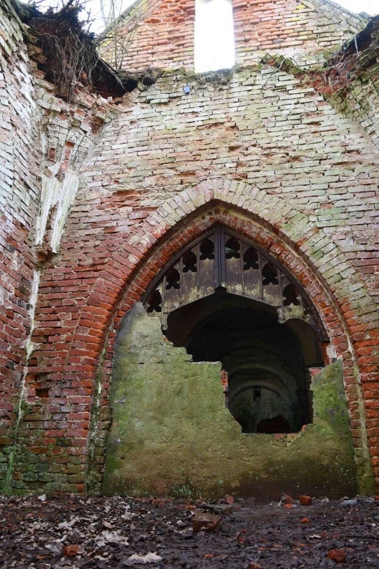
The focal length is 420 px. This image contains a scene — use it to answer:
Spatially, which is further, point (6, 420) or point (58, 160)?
point (58, 160)

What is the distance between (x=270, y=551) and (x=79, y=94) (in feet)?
18.3

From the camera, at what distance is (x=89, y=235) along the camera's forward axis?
17.1 ft

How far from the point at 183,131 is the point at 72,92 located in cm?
155

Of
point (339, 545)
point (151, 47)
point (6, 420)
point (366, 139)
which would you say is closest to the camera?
point (339, 545)

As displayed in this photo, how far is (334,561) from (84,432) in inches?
109

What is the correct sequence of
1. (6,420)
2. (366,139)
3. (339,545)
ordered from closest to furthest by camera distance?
(339,545) < (6,420) < (366,139)

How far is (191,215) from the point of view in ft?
17.2

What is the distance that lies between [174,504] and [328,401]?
186 cm

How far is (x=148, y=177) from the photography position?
5.46 m

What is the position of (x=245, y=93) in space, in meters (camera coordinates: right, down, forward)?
(0.76, -2.59, 5.74)

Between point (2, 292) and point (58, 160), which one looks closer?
point (2, 292)

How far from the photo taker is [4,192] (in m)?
4.62

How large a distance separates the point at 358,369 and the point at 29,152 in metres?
4.50

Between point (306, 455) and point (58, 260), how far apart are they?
3528 mm

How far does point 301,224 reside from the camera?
4902 mm

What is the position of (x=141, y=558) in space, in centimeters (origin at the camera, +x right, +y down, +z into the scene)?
(-28, 161, 248)

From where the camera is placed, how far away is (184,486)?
14.1 feet

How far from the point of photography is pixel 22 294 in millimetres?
4750

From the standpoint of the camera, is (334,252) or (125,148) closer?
(334,252)

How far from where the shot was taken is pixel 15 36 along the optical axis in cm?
513

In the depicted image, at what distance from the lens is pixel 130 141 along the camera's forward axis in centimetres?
574

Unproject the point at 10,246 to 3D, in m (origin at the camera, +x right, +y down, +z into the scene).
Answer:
(-1.95, -0.41, 4.61)
